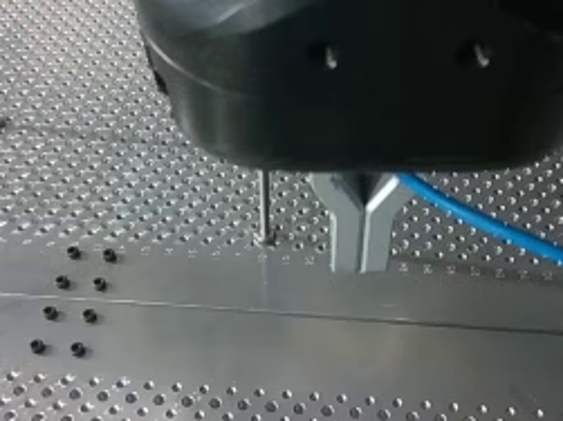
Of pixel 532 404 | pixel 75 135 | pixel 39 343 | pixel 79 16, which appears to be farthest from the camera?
pixel 79 16

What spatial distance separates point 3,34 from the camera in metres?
0.797

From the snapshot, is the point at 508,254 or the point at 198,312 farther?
the point at 508,254

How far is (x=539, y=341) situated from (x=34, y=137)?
49.9 centimetres

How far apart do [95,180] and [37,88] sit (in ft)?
0.528

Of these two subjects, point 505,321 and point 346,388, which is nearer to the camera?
point 346,388

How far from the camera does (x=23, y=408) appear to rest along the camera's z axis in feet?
1.596

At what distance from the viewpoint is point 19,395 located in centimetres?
49.3

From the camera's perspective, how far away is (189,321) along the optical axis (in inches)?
21.08

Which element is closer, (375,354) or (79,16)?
(375,354)

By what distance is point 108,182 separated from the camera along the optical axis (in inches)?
25.14

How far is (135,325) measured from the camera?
1.747ft

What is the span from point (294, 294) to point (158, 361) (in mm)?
119

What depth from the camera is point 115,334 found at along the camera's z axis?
52.7 centimetres

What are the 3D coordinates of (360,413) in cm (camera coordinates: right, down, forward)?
(5.6, 14.4, 48.2)

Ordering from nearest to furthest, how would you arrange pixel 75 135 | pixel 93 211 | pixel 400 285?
pixel 400 285, pixel 93 211, pixel 75 135

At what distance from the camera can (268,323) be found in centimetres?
53.3

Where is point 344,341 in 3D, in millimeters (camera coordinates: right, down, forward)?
(48, 101, 523)

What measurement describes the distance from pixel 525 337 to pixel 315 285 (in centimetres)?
17.0

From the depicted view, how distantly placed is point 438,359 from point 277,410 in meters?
0.128

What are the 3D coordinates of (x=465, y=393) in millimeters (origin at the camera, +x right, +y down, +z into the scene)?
(134, 133, 493)

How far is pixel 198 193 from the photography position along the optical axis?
2.061 ft

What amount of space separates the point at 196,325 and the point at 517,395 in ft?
0.804
